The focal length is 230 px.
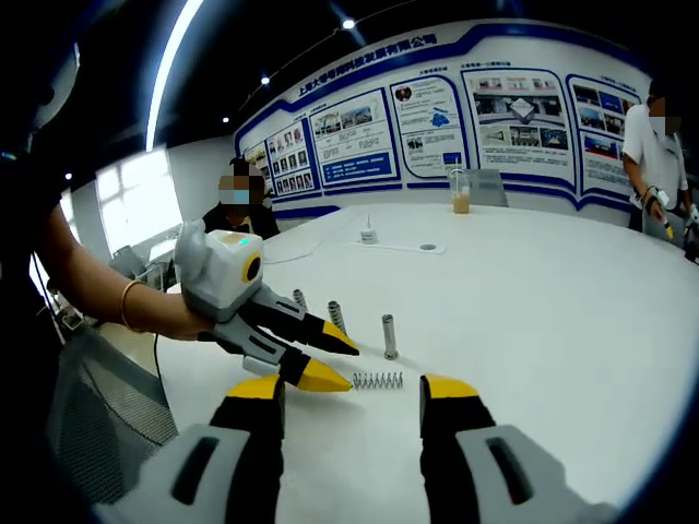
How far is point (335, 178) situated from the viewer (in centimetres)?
280.3

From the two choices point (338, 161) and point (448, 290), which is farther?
point (338, 161)

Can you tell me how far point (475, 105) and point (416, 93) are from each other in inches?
23.27

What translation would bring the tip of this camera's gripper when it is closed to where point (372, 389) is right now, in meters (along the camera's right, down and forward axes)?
(0.016, 0.062, 0.089)

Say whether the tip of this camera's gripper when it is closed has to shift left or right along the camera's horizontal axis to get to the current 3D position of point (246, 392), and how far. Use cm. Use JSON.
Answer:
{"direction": "left", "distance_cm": 4.8}

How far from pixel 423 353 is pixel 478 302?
0.438 feet

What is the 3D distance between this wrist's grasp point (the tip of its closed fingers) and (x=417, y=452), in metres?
0.10

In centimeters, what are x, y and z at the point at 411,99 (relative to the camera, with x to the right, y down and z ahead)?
(56.4, -166.7, 174.4)

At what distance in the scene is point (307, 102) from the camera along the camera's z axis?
2451mm

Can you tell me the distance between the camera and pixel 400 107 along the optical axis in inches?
72.99

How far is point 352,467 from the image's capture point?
0.447 feet

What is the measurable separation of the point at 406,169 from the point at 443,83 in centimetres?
102.3

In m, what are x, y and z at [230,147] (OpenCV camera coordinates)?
(-2.690, -2.686, 4.005)

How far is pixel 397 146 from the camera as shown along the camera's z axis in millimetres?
2110

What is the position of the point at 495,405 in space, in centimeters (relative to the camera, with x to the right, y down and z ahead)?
(13.3, 12.8, 15.8)

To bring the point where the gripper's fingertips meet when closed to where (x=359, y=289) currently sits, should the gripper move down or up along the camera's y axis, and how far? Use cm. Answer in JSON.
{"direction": "up", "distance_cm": 2.6}

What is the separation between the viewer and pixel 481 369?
0.20 metres

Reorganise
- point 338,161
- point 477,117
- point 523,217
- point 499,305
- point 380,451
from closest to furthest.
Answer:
1. point 380,451
2. point 499,305
3. point 523,217
4. point 477,117
5. point 338,161

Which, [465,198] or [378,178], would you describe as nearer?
[465,198]

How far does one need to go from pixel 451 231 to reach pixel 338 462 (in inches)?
24.86

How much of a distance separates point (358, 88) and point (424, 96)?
0.79 meters

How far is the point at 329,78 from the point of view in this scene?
6.863 ft

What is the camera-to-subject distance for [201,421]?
17.7 cm

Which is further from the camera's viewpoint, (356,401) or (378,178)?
(378,178)

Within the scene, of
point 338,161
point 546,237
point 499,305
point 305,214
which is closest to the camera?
point 499,305

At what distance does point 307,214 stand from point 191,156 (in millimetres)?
2925

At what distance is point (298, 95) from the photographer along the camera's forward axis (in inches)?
97.37
